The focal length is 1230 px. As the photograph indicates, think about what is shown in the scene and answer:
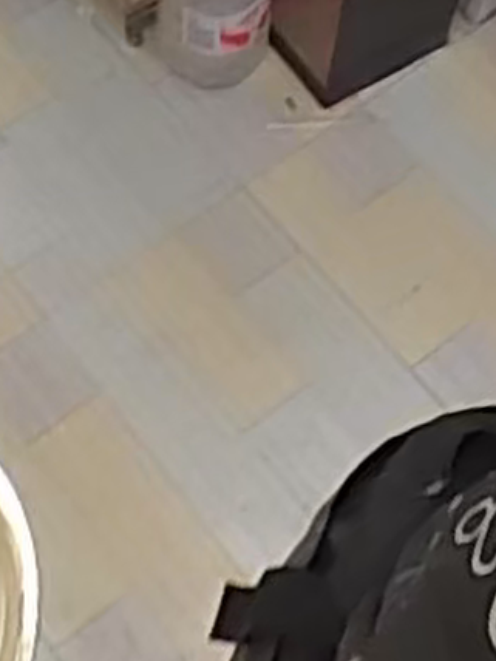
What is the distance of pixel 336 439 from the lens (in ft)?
5.266

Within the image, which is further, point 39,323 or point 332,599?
point 39,323

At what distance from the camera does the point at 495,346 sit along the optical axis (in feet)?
5.451

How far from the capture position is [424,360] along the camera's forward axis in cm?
166.0

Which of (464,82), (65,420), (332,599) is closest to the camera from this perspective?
(332,599)

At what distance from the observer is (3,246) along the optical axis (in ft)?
5.493

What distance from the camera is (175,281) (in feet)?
5.504

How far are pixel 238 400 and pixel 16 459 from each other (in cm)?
29.3

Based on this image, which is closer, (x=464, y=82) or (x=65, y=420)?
(x=65, y=420)

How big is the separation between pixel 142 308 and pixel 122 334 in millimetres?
46

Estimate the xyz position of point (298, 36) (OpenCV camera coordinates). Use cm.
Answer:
(7.4, -42.5, 174.5)

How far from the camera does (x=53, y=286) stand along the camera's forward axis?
1.659m

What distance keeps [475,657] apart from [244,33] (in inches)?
54.94

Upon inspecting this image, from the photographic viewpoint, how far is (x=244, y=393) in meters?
1.632

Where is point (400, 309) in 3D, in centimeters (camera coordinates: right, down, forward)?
(20.7, -2.9, 168.2)

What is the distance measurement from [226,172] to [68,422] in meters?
0.419

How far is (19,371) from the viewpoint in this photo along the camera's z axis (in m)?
1.611

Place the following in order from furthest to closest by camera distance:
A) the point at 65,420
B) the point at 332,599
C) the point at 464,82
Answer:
the point at 464,82, the point at 65,420, the point at 332,599

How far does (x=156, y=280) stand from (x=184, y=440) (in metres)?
0.225

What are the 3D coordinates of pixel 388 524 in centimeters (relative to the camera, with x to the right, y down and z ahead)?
(6.5, 8.8, 58.7)

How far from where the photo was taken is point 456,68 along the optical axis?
1.781 m

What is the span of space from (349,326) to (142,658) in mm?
496
